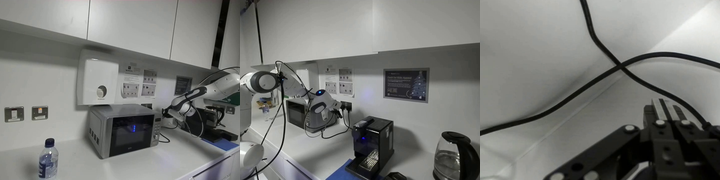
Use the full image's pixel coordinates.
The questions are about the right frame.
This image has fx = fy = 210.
### Compute the depth of the spot at pixel <658, 9> in camera coordinates. (in cm) A rough figure will do. Reply in plain English.
28 centimeters or so.

### distance from camera to the spot at pixel <685, 51>? (in cm) A rough figure will do. Reply in plain English.
About 31 centimeters.

### dist the spot at pixel <644, 101> to the spot at pixel <717, 38>? (in cm) A rough figure will do. Reply in plain English.
It's about 14 centimeters.

### How far does the camera sit from the spot at pixel <491, 86>? (in cm) A rough figure will do. Reply in plain English.
The camera is 27 centimeters from the spot at pixel <491, 86>.

### In this picture, how far from the camera is the spot at pixel <528, 28>? (in cm) A rough figure will do. Reply in plain English.
I'd say 23 centimeters.

